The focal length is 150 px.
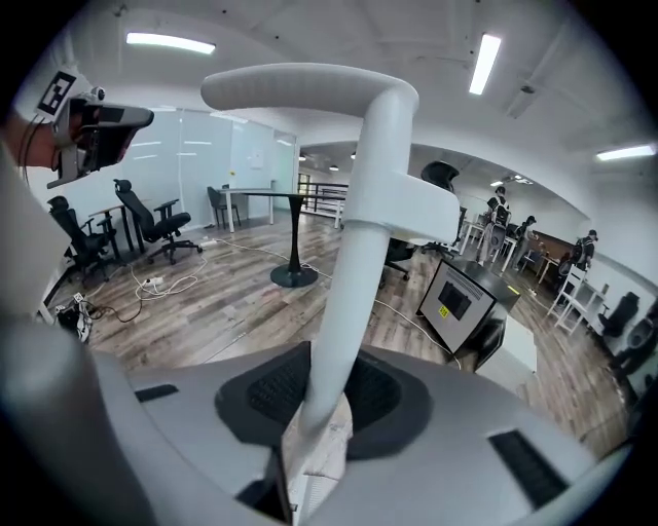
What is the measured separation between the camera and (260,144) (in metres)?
2.948

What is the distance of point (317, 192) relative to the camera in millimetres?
4399

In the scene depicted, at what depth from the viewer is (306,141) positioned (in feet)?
12.198

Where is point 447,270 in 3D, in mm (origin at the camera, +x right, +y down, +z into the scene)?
(691, 19, 770)

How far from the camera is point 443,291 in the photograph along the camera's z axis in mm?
792

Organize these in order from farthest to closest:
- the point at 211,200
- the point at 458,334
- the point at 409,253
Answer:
the point at 211,200, the point at 409,253, the point at 458,334

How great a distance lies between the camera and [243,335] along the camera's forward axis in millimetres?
746

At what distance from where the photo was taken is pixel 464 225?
273.4cm

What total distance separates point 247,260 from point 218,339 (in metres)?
1.011

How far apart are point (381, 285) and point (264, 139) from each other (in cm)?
415.4

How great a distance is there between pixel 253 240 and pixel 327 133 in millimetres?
3568

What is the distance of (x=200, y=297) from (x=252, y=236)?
59.87 inches

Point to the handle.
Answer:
(361,258)

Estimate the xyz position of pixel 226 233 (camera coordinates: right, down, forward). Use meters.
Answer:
(-1.701, -0.567, 2.318)

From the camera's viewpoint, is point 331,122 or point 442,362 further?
point 331,122

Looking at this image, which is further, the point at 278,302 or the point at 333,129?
the point at 333,129

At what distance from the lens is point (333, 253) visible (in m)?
1.961

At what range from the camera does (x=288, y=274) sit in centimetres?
132.8
